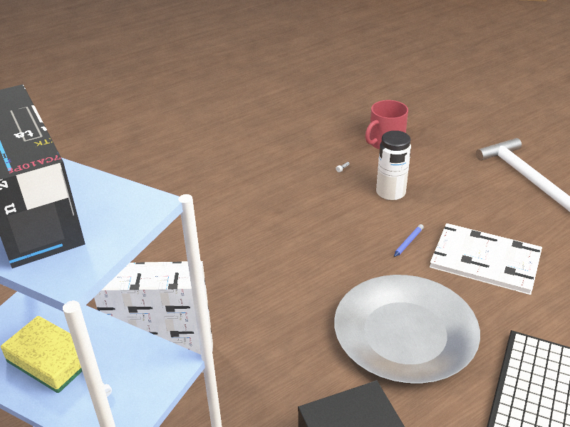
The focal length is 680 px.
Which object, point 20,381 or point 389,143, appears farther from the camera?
point 389,143

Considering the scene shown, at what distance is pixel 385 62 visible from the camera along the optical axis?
198.1 centimetres

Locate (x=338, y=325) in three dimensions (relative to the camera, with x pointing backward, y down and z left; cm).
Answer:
(-116.2, 19.1, -9.0)

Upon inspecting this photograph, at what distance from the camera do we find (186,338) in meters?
1.062

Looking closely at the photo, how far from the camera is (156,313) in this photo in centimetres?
102.7

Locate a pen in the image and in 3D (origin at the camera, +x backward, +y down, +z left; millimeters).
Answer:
(408,240), at (-1348, 53, -244)

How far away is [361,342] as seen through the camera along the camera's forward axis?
1149mm

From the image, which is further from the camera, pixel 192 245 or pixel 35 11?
pixel 35 11

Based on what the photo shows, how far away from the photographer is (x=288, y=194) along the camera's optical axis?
4.888ft

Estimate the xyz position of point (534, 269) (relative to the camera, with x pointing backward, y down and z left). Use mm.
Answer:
(-1273, 104, -465)

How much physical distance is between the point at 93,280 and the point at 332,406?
50.7 centimetres

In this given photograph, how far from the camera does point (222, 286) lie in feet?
4.170

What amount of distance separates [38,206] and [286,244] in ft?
2.682

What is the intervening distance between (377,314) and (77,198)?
26.49 inches

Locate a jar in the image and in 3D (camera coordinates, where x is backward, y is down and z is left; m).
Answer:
(393, 165), at (-1.404, -0.099, -0.223)

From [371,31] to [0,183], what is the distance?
5.799 feet

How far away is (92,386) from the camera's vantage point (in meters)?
0.612

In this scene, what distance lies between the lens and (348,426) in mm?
951

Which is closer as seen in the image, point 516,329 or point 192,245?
point 192,245
